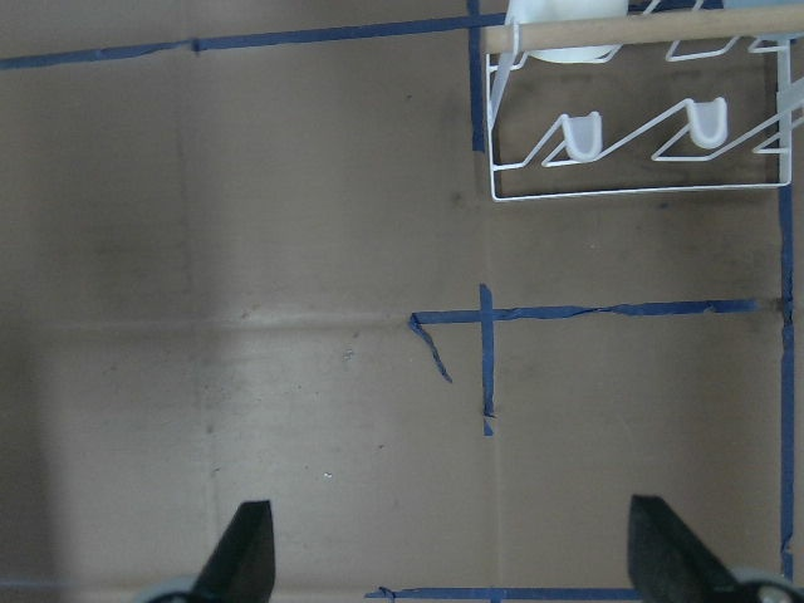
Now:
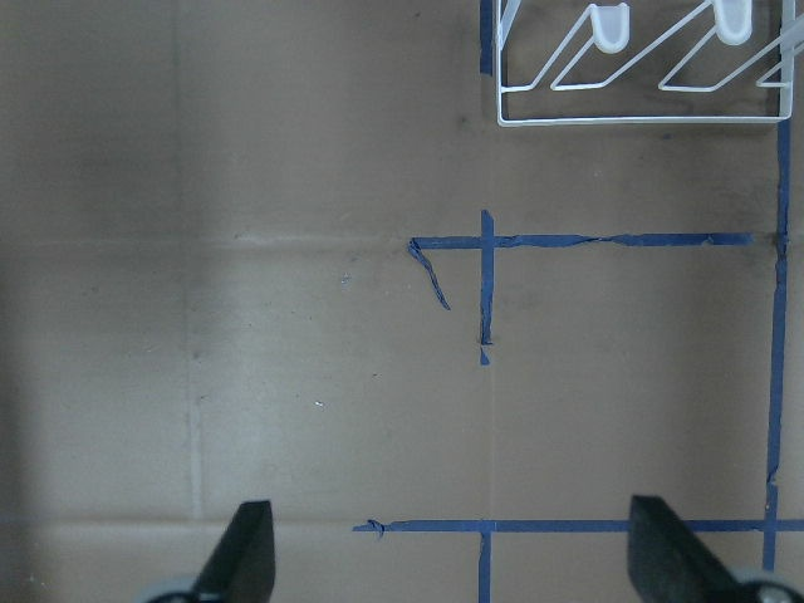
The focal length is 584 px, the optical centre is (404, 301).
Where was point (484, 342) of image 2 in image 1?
[487, 413]
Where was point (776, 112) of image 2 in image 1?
[776, 178]
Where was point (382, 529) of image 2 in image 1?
[393, 596]
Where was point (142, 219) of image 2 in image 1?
[155, 302]
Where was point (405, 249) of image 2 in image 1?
[405, 324]
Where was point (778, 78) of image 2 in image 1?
[776, 145]
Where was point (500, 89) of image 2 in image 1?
[492, 168]
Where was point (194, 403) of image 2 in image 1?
[209, 476]
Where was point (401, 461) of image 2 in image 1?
[409, 530]
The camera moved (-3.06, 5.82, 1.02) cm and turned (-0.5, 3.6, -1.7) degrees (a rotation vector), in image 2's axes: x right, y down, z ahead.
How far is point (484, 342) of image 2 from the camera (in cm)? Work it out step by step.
Match in image 1: (487, 413)
Lens distortion: small
With the camera's turn undone = (487, 413) rotated by (0.5, -3.6, 1.7) degrees = (447, 409)
Shift in y = 409 - 342 = 67 px
Pixels from centre = 409 - 301 = 108 px
Depth = (focal length * move down - pixels from centre * move ahead) / shift = (584 * 5.82 - 108 * 1.02) / 67 = (3398.88 - 110.16) / 67 = 3288.72 / 67 = 49.1 cm
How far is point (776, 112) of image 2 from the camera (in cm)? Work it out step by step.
Match in image 1: (776, 178)
Lens distortion: small
With the camera's turn undone = (776, 178) rotated by (0.5, -3.6, 1.7) degrees = (730, 187)
Shift in y = 187 - 112 = 75 px
Pixels from centre = 187 - 301 = -114 px
Depth = (focal length * move down - pixels from centre * move ahead) / shift = (584 * 5.82 - (-114) * 1.02) / 75 = (3398.88 - (-116.28)) / 75 = 3515.16 / 75 = 46.9 cm
